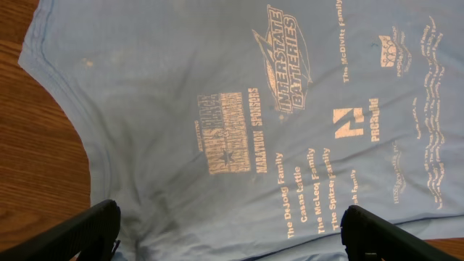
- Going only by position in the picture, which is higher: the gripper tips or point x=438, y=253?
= the gripper tips
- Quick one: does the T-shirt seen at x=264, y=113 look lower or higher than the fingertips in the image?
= higher
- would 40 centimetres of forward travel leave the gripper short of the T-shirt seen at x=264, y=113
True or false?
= false
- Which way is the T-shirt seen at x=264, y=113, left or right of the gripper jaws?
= right
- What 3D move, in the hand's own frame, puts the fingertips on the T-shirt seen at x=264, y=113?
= right: 3.6 centimetres, down: 2.8 centimetres, forward: 18.0 centimetres
